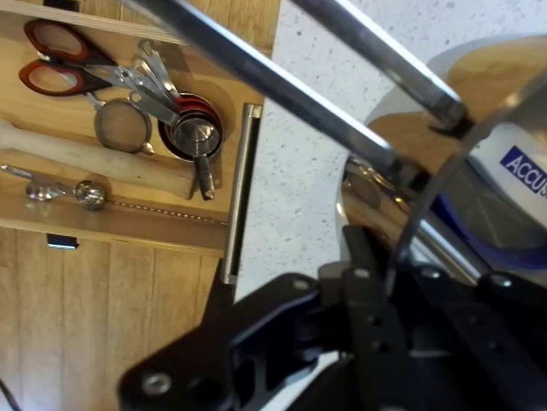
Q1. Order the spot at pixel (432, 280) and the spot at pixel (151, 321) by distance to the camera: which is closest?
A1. The spot at pixel (432, 280).

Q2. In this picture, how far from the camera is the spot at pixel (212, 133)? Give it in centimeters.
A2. 56.4 cm.

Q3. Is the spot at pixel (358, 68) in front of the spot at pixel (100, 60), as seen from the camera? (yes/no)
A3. Yes.

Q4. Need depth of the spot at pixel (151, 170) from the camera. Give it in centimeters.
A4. 60.0 cm.

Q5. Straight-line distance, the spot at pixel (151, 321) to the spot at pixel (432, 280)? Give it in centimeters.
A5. 148.7 cm.

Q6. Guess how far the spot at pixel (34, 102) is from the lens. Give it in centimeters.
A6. 60.4 cm.

